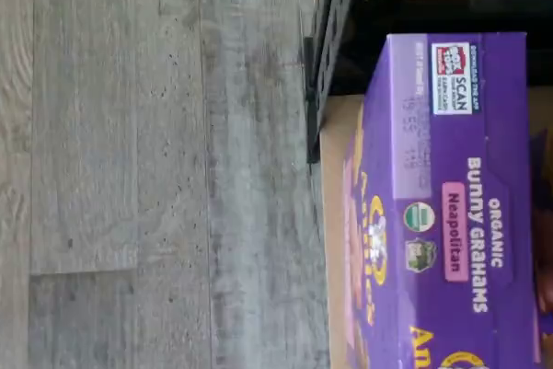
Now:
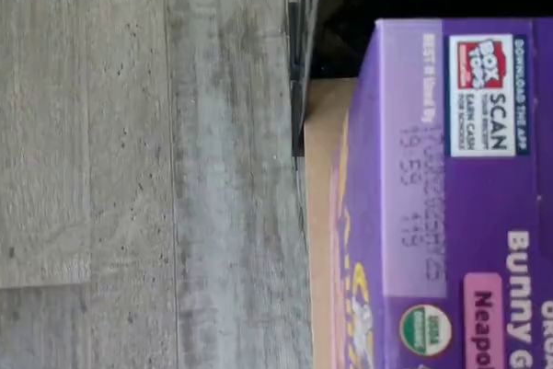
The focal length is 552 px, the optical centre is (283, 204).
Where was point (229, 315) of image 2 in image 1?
[254, 296]
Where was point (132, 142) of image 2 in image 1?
[173, 151]
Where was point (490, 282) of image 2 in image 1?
[457, 188]
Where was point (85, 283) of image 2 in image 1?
[132, 269]
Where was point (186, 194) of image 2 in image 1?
[218, 195]
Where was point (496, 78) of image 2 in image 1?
[459, 68]
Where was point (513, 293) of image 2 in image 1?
[471, 194]
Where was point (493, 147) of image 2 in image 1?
[459, 108]
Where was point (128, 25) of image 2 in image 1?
[170, 55]
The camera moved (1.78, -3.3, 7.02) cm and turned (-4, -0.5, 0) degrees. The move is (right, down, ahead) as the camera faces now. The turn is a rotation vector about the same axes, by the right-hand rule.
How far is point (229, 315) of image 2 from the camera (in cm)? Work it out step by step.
In image 1: (254, 296)
Lens distortion: small
Without the rotation = (254, 296) rotated by (4, 0.5, 0) degrees = (259, 257)
Disparity in y = 257 − 315 = -58 px
Pixels from centre = 257 − 204 = 53 px
Depth = (focal length × move down − pixels from centre × move ahead) ÷ disparity = (552 × (-3.3) − 53 × 7.02) ÷ (-58) = (-1821.6 − 372.06) ÷ (-58) = -2193.66 ÷ (-58) = 37.8 cm
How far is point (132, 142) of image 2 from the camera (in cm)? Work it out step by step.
In image 1: (173, 151)
Lens distortion: small
Without the rotation = (173, 151) rotated by (4, 0.5, 0) degrees = (177, 112)
Disparity in x = 177 − 132 = 45 px
Pixels from centre = 177 − 283 = -106 px
Depth = (focal length × move right − pixels from centre × move ahead) ÷ disparity = (552 × 1.78 − (-106) × 7.02) ÷ 45 = (982.56 − (-744.12)) ÷ 45 = 1726.68 ÷ 45 = 38.4 cm
